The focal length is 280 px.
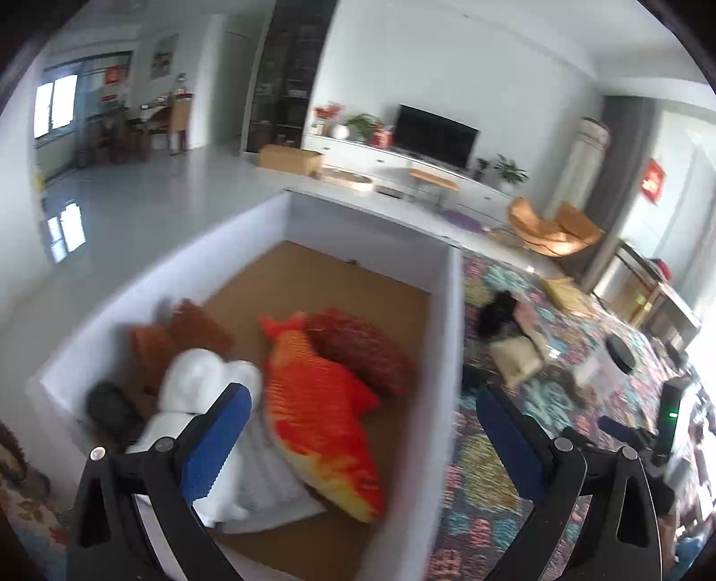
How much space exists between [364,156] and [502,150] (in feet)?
4.959

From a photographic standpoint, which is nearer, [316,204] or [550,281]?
[316,204]

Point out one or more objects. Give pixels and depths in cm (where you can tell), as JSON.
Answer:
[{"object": "white plush", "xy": [201, 384], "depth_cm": 15.9}, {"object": "orange fish plush", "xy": [313, 415]}, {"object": "white box", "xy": [447, 357], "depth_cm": 23.2}]

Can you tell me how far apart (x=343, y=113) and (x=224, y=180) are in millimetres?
1470

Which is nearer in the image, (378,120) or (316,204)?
(316,204)

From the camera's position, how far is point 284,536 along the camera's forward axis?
0.150 m

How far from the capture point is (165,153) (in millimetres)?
2635

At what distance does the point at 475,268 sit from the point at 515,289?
0.345 ft

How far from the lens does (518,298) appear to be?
530 millimetres

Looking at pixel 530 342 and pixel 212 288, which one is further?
pixel 530 342

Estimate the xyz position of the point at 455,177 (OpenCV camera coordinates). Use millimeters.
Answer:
(961, -1335, 2504)

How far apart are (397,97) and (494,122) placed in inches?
41.79

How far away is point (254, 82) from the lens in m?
2.228

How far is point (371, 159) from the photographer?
8.487 ft

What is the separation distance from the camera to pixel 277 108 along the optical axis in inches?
95.36

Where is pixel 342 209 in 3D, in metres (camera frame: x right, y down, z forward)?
(-0.031, -0.157, 0.425)

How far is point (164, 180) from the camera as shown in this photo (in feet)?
6.517

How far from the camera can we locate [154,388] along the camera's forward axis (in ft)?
0.657
